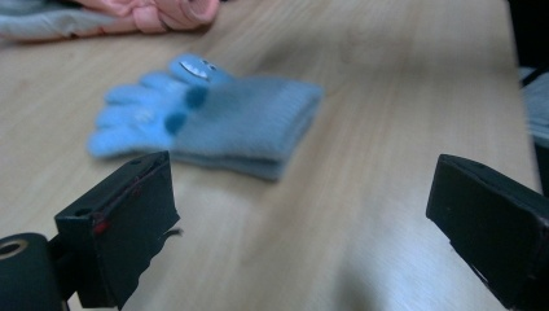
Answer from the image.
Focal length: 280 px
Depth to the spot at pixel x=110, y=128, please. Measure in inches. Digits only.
6.5
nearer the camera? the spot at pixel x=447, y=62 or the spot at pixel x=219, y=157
spot at pixel x=219, y=157
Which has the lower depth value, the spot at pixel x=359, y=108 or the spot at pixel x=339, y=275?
spot at pixel x=339, y=275
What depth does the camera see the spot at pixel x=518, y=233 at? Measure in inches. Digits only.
2.5
